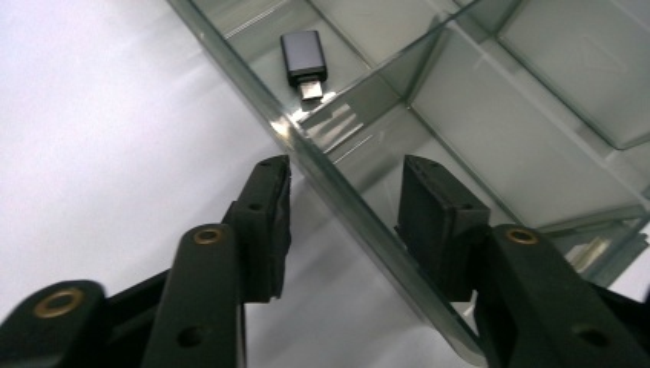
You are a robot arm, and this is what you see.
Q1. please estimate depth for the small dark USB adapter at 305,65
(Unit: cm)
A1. 11.6 cm

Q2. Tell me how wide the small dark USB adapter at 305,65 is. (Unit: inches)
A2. 0.5 in

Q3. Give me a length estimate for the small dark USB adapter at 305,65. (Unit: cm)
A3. 2.6 cm

